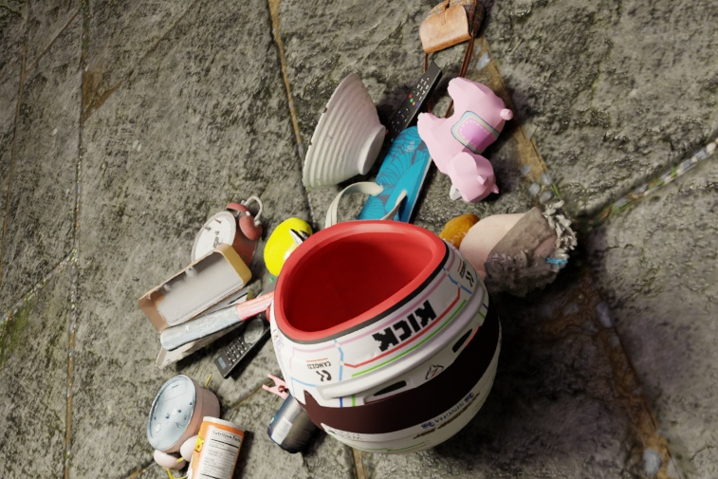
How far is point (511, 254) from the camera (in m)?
0.939
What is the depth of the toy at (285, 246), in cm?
130.5
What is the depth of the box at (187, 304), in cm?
137.2
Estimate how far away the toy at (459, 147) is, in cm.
108.8
